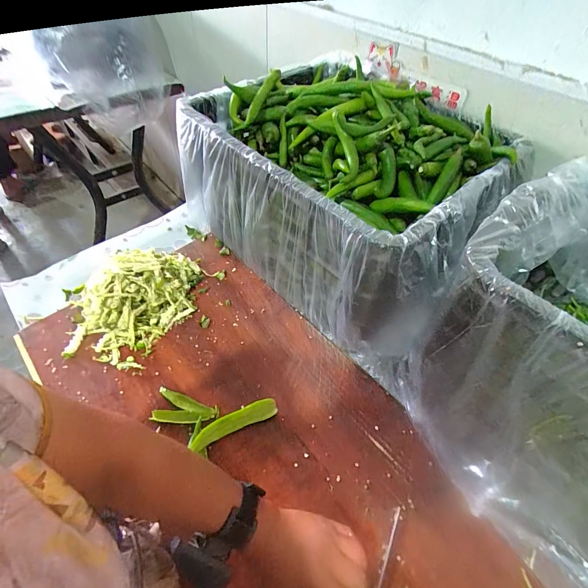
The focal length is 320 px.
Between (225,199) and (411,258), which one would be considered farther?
(225,199)

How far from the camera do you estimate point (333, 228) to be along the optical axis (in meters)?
0.396

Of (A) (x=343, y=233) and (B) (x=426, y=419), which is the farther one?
(B) (x=426, y=419)

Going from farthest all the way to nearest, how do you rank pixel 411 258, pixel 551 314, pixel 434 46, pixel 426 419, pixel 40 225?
pixel 40 225
pixel 434 46
pixel 426 419
pixel 411 258
pixel 551 314

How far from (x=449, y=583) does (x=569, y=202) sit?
47.6cm

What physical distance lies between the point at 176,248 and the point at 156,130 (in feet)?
2.480

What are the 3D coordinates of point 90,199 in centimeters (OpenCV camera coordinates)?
(-111.4, -51.5, 176.0)

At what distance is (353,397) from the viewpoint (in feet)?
1.638

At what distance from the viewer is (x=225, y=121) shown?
1.752ft

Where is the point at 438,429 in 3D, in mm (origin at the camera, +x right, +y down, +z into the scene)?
(200, 187, 445)

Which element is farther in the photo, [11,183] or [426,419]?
[11,183]

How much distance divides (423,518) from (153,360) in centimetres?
44.7

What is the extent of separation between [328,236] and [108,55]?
1018mm

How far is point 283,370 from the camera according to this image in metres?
0.524

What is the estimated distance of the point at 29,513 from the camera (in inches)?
6.99

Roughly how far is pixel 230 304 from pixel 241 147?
27.2cm

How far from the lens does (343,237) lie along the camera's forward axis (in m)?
0.380

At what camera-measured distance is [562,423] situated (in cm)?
31.5

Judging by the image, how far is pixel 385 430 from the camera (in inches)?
18.57

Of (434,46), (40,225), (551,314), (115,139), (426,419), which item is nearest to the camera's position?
(551,314)

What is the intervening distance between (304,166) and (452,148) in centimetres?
23.1

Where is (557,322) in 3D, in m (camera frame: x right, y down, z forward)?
(0.221, 0.024, 0.270)

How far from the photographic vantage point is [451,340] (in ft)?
1.151
